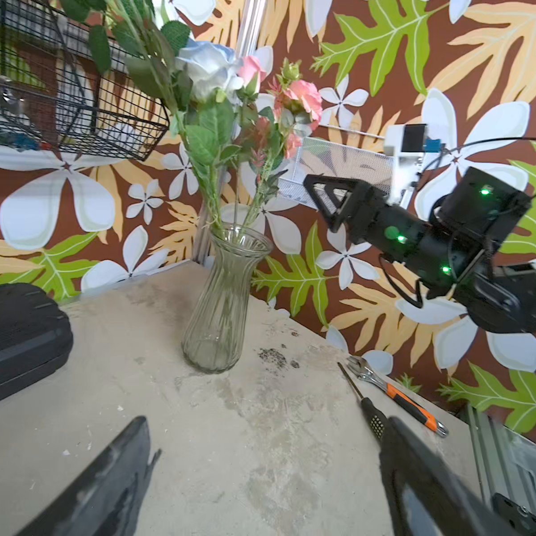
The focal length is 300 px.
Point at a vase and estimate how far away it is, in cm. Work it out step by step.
Location: (212, 345)
Endpoints: (203, 370), (245, 227)
Size in the image = √((245 − 203)² + (370 − 227)²) = 149 px
Actual size ≈ 22.3 cm
Depth = focal length × actual size / size in the image = 300 × 22.3 / 149 = 44.9 cm
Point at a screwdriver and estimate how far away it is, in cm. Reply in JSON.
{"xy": [376, 419], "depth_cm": 48.5}
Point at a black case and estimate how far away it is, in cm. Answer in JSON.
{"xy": [1, 330], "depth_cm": 35.3}
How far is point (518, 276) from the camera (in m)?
0.301
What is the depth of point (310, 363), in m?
0.593
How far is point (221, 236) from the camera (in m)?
0.425
